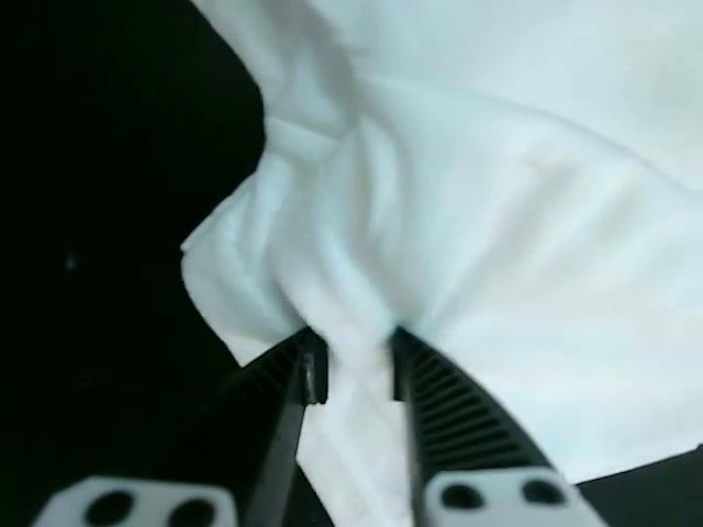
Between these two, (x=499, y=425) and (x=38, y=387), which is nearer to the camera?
(x=499, y=425)

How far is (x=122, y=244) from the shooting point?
116 millimetres

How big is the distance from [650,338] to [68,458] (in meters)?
0.17

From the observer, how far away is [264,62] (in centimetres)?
10.0

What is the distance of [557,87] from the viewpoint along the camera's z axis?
0.10 metres

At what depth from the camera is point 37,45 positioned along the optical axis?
96 mm

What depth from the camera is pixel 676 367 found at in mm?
128

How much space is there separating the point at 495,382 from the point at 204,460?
0.254 ft

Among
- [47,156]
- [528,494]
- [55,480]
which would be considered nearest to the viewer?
[528,494]

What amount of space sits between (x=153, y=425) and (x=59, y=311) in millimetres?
42

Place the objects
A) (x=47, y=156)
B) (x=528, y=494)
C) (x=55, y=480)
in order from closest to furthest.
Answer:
(x=528, y=494)
(x=47, y=156)
(x=55, y=480)

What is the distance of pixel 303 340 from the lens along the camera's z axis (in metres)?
0.12

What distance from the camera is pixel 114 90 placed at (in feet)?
0.33

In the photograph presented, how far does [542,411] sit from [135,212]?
0.11m

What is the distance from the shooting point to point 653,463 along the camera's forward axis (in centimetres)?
14.4

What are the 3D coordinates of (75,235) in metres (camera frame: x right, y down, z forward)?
(-0.066, -0.007, 0.115)

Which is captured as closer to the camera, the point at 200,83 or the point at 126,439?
the point at 200,83

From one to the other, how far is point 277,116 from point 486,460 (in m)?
0.08

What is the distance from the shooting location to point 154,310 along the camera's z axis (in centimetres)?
12.4

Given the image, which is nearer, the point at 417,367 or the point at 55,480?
the point at 417,367

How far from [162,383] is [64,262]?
40mm

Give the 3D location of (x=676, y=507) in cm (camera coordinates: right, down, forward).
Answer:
(9.7, 7.6, 15.4)

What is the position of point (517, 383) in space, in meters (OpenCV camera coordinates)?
(0.041, 0.032, 0.131)
